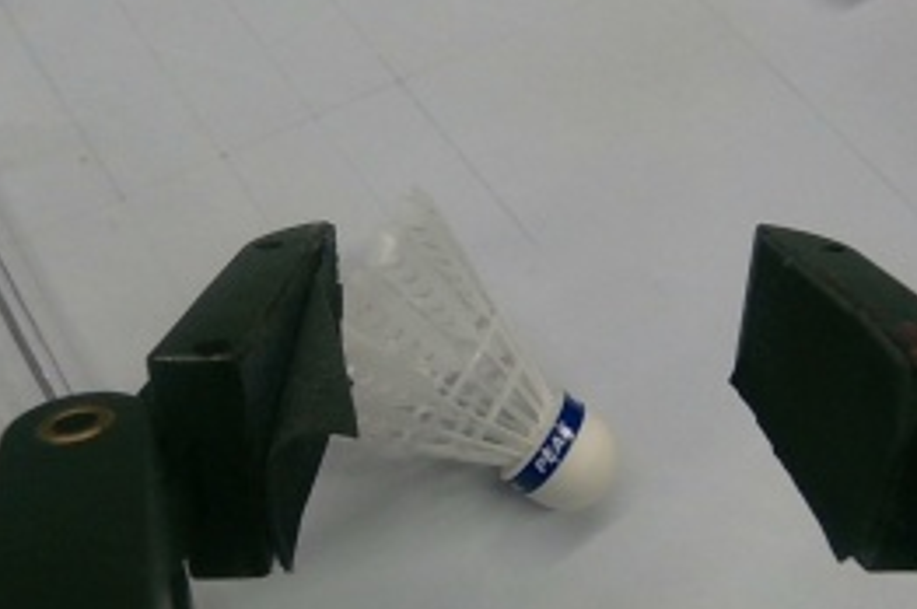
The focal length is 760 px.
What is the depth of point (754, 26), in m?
0.28
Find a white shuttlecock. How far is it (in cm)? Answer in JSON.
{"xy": [460, 404], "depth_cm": 16.4}
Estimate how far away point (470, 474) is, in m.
0.19
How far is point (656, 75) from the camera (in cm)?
26.2
